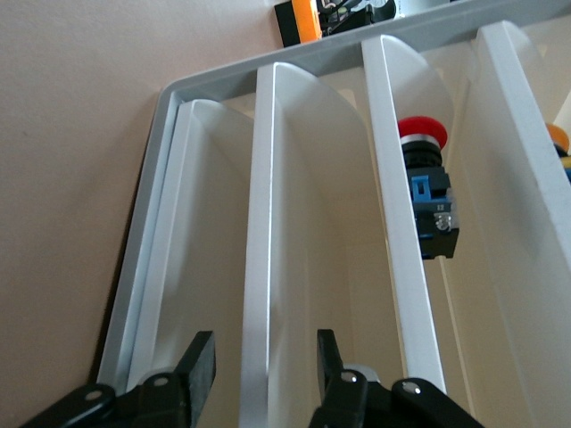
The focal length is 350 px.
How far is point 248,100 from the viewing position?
0.823 ft

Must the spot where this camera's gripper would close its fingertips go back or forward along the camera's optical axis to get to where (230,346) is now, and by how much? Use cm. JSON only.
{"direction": "forward", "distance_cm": 8.3}

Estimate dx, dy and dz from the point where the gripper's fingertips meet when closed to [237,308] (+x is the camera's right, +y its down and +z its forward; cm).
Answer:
(-2.9, 0.9, 10.7)

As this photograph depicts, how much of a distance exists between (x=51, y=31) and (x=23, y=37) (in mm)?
18

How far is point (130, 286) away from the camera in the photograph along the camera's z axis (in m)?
0.187

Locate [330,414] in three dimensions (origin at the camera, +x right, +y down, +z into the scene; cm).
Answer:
(1.1, 5.1, 9.0)

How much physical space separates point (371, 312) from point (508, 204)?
0.258 meters

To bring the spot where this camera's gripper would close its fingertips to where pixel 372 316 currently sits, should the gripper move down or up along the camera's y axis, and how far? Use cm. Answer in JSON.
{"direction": "down", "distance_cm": 5.5}

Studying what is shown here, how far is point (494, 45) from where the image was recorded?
0.627 ft

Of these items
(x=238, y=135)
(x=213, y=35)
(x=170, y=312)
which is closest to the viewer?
(x=170, y=312)

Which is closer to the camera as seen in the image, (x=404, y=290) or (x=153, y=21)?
(x=404, y=290)

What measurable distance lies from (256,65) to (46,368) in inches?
8.04

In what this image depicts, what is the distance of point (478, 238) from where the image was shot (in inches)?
9.90

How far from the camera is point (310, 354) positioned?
208mm

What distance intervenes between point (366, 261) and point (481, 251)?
196mm

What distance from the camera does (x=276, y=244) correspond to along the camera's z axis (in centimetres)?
18.3

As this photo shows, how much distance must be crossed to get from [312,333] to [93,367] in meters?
0.125

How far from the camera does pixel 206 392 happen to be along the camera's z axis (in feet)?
0.477

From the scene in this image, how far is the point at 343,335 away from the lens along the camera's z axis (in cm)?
36.1

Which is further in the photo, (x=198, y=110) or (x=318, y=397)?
(x=198, y=110)

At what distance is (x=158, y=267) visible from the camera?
7.73 inches

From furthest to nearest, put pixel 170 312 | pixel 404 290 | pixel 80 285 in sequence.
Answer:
pixel 170 312 > pixel 80 285 > pixel 404 290

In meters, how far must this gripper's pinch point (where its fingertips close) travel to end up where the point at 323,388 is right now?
0.040

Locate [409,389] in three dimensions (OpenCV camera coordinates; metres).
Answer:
(0.037, 0.053, 0.105)

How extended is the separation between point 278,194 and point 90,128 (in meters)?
0.108

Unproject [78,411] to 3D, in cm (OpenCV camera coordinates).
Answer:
(-6.1, 5.6, 9.9)

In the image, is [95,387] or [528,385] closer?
[95,387]
